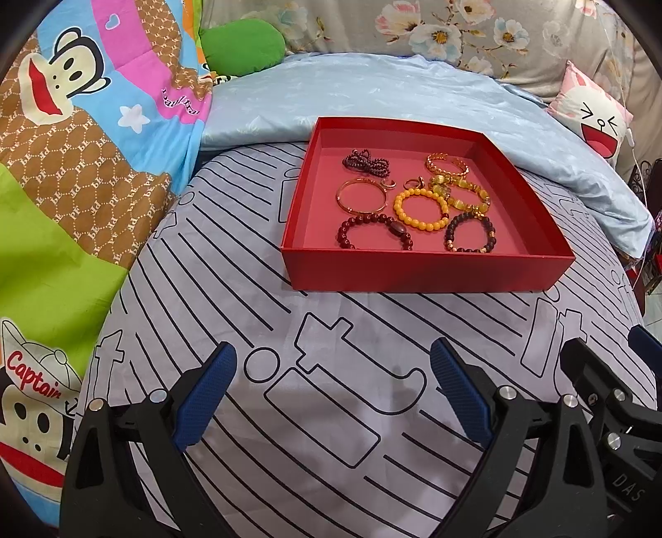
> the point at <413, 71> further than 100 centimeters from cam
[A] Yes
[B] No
[B]
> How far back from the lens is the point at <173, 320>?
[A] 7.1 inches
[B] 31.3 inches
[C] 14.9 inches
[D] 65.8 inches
[A]
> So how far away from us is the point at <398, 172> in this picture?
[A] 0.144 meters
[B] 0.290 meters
[B]
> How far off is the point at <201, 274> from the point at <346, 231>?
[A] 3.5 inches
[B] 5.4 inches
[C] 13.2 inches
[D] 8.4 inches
[B]
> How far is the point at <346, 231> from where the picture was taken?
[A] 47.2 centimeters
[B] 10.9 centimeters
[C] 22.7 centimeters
[C]
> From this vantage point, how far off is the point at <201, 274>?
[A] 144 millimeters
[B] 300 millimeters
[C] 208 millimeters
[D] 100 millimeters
[C]
